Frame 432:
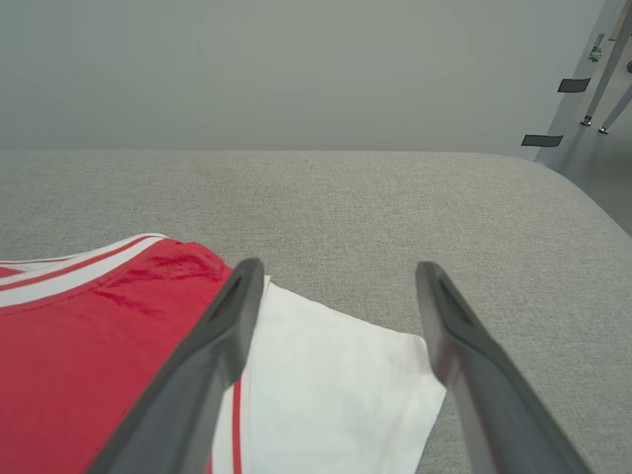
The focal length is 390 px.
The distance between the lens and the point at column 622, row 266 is 30.2 centimetres.
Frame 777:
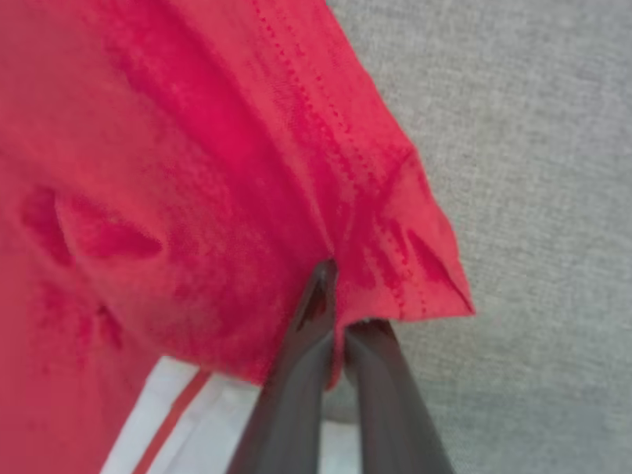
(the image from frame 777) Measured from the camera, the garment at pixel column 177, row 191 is 10.5 centimetres away.
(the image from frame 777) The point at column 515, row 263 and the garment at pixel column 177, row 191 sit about 9.4 centimetres from each other.
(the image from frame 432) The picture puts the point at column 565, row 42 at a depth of 52.5 centimetres.
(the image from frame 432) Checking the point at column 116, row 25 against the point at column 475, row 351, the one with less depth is the point at column 475, row 351.
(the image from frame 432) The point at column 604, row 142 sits 139.7 centimetres from the camera.
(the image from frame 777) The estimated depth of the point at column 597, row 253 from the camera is 10.3 centimetres.
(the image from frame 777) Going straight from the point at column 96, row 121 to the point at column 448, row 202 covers 9.7 centimetres.
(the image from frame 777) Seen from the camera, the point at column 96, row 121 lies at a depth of 10.4 centimetres.
